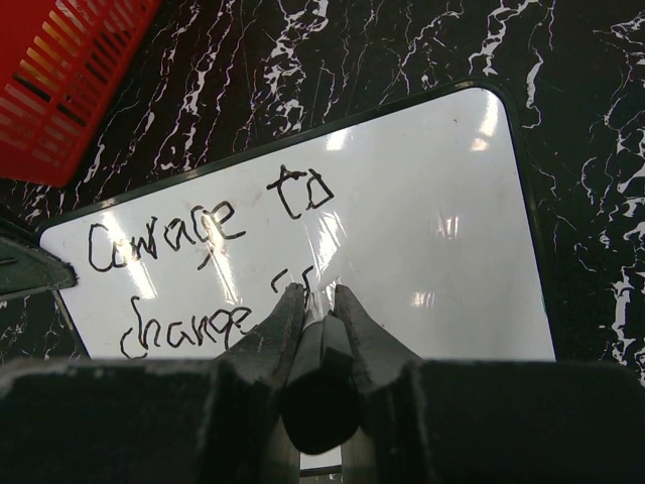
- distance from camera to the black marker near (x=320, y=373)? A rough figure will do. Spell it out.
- seventy-nine millimetres
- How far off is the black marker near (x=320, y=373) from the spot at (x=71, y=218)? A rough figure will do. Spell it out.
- two hundred thirty-two millimetres
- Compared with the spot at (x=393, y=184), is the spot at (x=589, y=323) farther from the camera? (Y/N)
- Y
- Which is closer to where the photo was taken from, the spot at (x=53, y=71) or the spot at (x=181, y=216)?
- the spot at (x=181, y=216)
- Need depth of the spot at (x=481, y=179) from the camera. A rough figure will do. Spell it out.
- one hundred ninety-six millimetres
